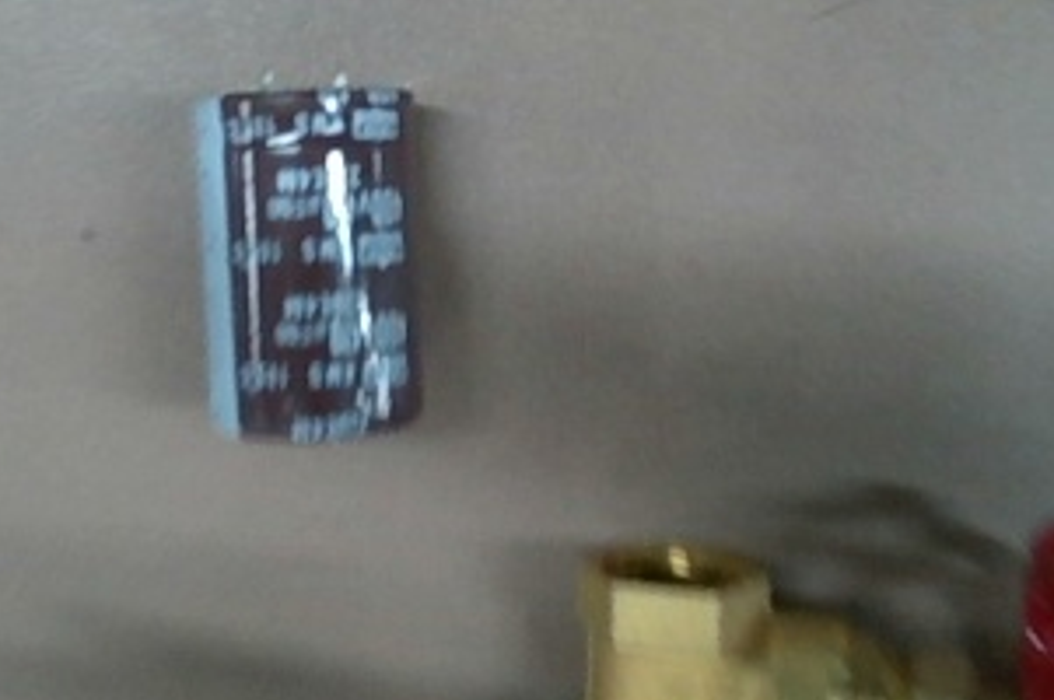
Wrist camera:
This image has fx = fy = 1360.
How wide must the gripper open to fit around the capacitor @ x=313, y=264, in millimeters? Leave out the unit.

28

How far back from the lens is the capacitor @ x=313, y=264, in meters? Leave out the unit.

0.180

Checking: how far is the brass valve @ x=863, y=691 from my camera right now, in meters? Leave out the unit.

0.179

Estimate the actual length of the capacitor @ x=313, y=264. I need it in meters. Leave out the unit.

0.046

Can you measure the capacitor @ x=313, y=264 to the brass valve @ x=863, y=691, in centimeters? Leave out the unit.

9.2

